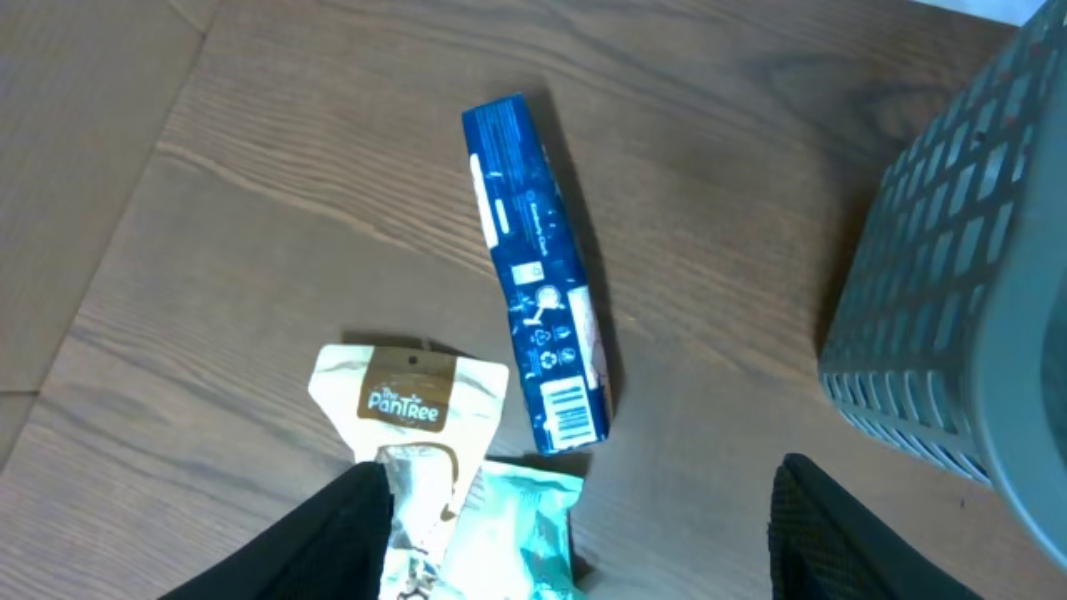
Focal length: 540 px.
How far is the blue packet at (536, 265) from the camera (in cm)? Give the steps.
True span ~ 26.2 cm
Endpoints: (496, 101), (581, 444)
Span in pixels = sqrt((581 - 496)**2 + (444 - 101)**2) = 353 px
Distance = focal length * true span / span in pixels = 540 * 26.2 / 353 = 40.1 cm
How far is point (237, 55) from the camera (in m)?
0.534
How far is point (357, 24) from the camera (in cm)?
52.4
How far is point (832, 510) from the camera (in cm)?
6.9
